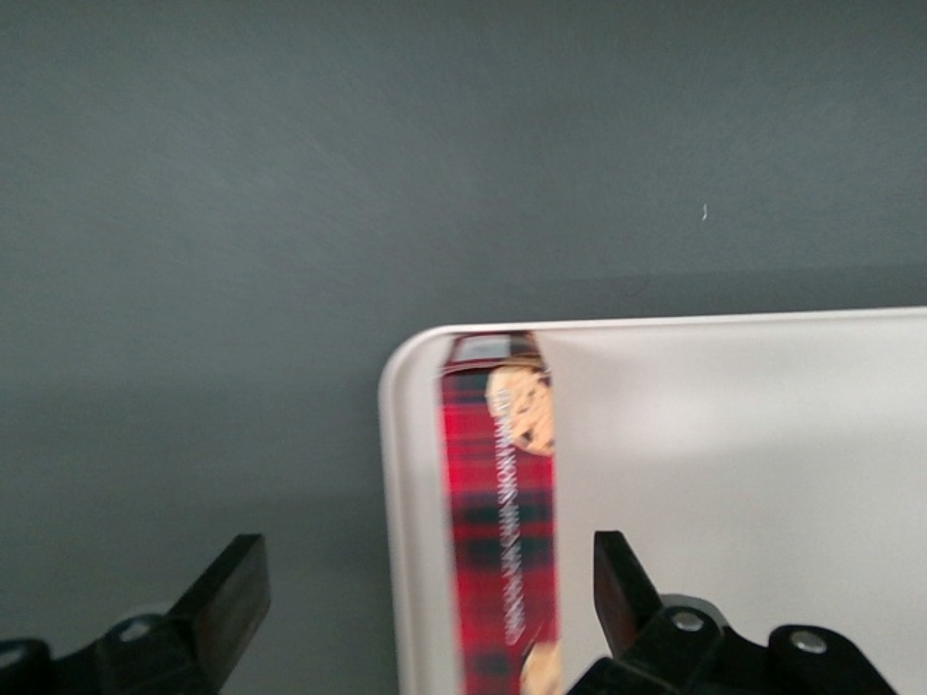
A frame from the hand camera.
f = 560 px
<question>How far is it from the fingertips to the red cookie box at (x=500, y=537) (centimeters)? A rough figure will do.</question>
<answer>4 centimeters</answer>
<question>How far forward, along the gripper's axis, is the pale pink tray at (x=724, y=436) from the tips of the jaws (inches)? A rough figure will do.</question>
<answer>4 inches</answer>
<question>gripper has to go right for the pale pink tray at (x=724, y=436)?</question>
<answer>yep</answer>
